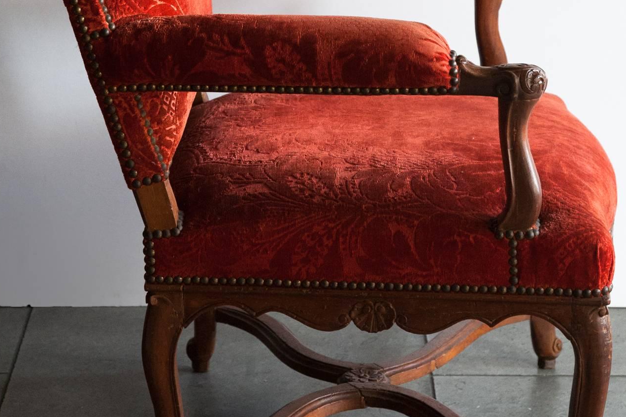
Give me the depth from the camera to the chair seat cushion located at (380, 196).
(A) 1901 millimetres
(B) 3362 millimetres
A
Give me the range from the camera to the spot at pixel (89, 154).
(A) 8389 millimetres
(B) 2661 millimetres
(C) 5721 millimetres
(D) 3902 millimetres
B
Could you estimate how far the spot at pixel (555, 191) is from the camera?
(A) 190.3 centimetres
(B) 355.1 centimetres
A
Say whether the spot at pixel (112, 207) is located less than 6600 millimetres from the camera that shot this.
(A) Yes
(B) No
A
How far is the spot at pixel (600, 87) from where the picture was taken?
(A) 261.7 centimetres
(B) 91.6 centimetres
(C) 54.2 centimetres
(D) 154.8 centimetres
A
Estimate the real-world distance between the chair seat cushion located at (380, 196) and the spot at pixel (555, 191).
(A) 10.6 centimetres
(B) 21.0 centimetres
B
